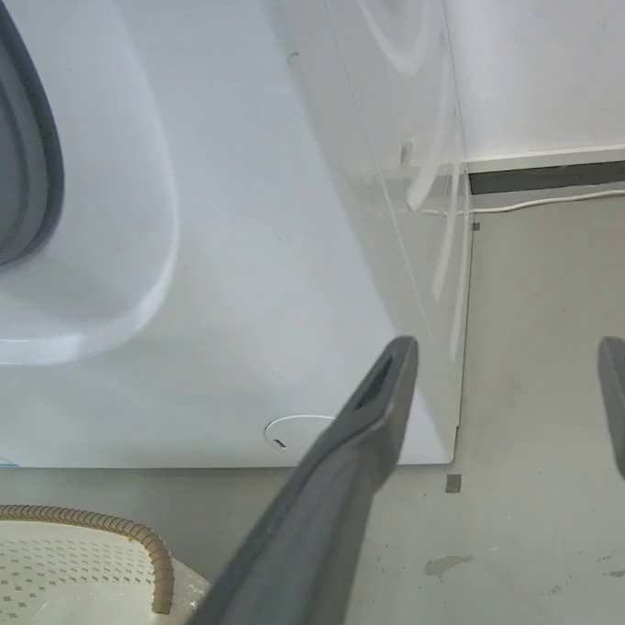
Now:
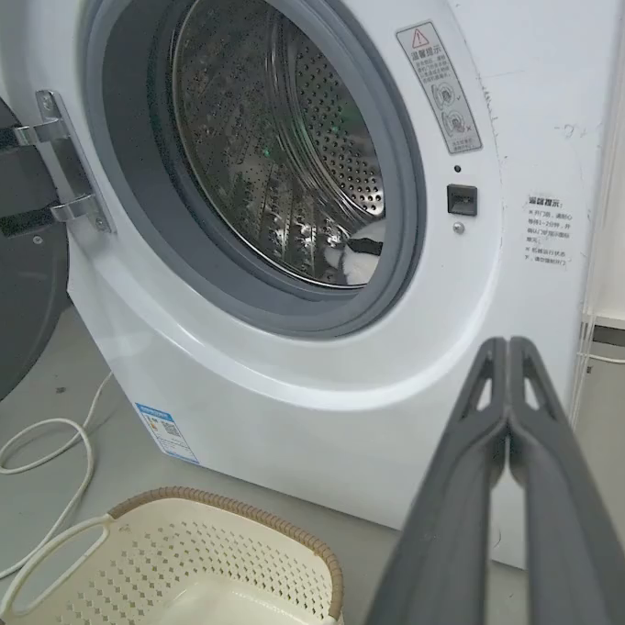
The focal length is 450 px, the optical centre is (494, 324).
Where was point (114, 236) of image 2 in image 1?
out of view
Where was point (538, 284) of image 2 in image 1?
[201, 37]
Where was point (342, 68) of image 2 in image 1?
out of view
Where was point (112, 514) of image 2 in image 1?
out of view
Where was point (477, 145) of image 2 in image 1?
out of view
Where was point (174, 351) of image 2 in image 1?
out of view
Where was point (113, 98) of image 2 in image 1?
out of view
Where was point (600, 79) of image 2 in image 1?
out of view
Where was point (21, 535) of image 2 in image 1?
out of view
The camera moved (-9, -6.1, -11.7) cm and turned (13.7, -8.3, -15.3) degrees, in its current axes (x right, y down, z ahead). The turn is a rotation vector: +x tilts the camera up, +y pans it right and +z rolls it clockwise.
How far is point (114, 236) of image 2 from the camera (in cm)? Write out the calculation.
Same point in image 1: out of view, so can't triangulate
Depth by eye ~ 47.5 cm
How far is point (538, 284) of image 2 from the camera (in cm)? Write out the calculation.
Same point in image 1: (201, 37)
Lens distortion: too large to triangulate
Depth by eye ~ 32.4 cm
